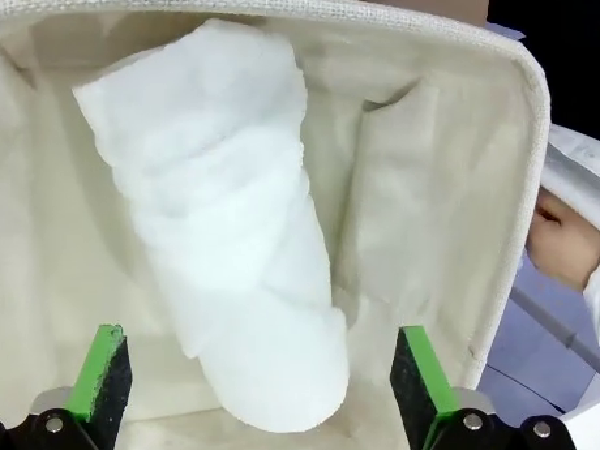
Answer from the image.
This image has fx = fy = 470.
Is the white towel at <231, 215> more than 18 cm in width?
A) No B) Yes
A
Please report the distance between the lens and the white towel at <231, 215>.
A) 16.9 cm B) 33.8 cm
A
